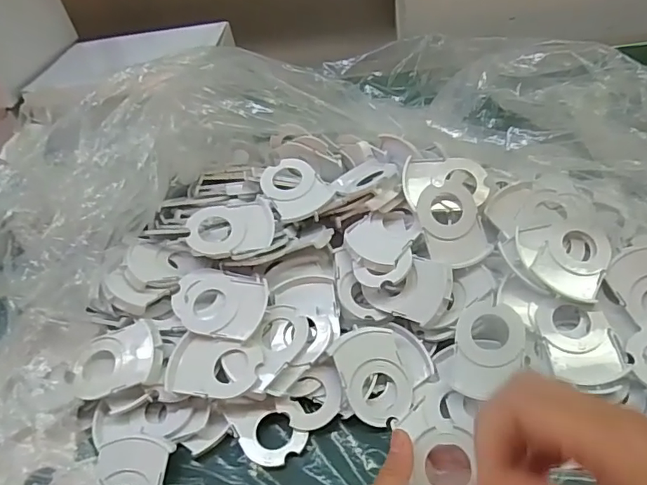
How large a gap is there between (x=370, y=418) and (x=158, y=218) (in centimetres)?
30.8

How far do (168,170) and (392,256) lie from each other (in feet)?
0.845

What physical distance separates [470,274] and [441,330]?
0.056 meters

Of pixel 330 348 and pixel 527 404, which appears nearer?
pixel 527 404

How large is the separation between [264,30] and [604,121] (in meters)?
1.554

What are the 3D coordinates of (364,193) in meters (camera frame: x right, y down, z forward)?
(0.038, -0.046, 0.473)

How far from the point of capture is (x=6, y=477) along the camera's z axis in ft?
1.353

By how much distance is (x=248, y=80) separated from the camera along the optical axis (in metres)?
0.514

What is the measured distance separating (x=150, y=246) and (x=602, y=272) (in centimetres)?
41.4

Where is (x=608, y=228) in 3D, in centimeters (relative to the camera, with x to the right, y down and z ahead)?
(26.1, -1.3, 44.8)

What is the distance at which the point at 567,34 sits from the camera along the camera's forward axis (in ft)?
3.543

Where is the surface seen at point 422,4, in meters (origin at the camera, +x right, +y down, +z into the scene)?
(0.218, -0.522, 1.097)

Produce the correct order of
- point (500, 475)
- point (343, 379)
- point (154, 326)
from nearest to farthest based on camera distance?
point (500, 475), point (343, 379), point (154, 326)

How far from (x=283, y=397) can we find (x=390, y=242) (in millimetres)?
160

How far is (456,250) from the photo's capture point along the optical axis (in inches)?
17.35

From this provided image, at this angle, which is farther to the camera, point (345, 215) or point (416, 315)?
point (345, 215)

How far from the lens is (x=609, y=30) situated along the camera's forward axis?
3.465ft

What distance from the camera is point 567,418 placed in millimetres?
193

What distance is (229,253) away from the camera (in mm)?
461

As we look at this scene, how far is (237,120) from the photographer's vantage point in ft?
1.699

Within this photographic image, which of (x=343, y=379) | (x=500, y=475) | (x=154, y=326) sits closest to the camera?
(x=500, y=475)

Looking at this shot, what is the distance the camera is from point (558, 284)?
1.316ft

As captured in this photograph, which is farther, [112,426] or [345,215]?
[345,215]
